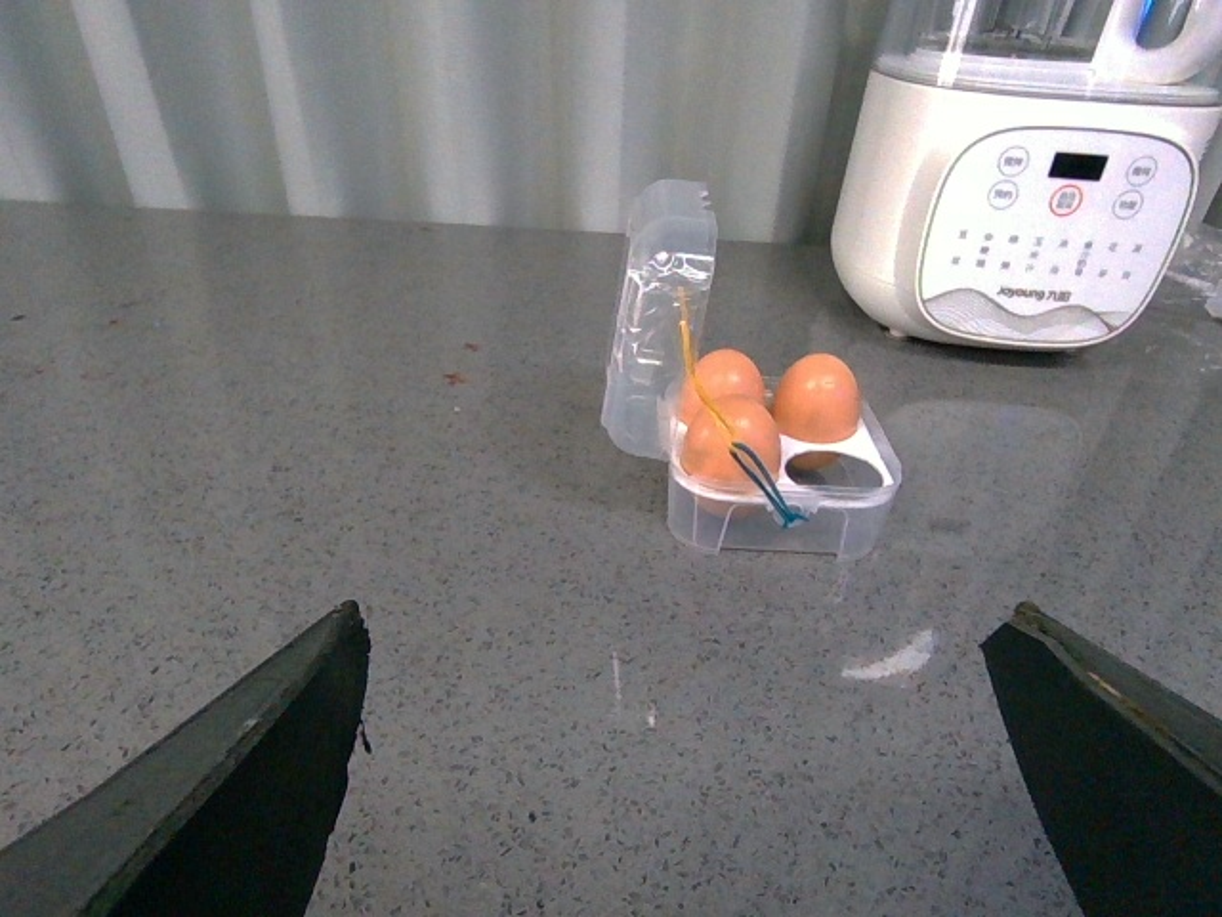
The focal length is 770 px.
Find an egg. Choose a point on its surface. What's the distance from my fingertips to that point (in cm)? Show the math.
Where the fingertips would meet: pixel (676, 630), depth ≈ 10.2 cm
Egg: pixel (816, 405), depth ≈ 34.8 cm
Forward = object depth - fingertip depth = 34.8 - 10.2 = 24.6 cm
Right of the fingertips ≈ 8.5 cm
Down from the fingertips ≈ -5.1 cm
Straight-line distance = √(forward² + right² + down²) = √(24.6² + 8.5² + (-5.1)²) = 26.5 cm
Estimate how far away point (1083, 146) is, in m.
0.435
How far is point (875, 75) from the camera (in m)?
0.517
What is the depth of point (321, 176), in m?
0.738
